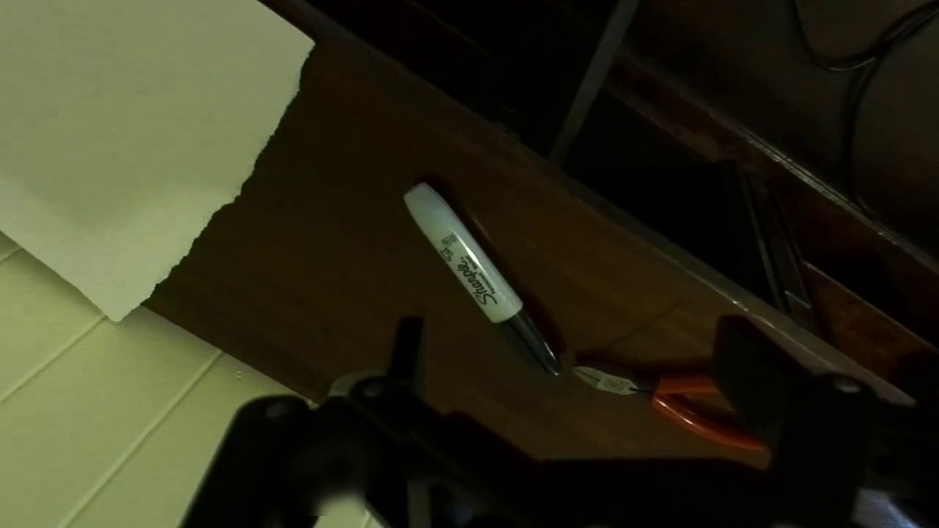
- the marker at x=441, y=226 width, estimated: 0.8 inches.
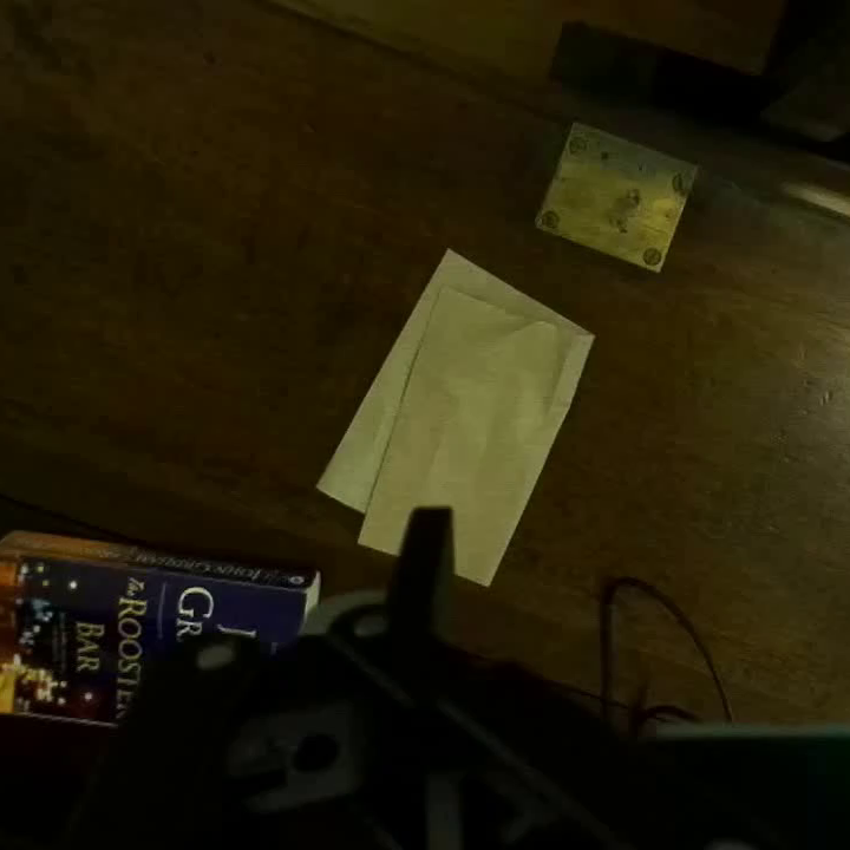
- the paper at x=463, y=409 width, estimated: 4.5 inches.
